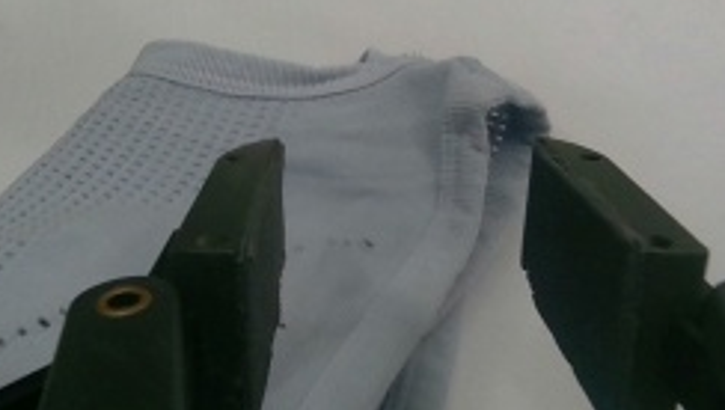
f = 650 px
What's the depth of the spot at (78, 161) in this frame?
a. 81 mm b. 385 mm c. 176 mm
c
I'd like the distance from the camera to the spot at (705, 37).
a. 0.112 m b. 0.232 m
b
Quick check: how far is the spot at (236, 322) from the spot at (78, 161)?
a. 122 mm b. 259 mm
a
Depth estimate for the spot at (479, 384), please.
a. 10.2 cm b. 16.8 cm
b
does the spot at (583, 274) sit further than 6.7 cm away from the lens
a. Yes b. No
a
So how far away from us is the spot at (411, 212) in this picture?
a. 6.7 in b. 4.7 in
a
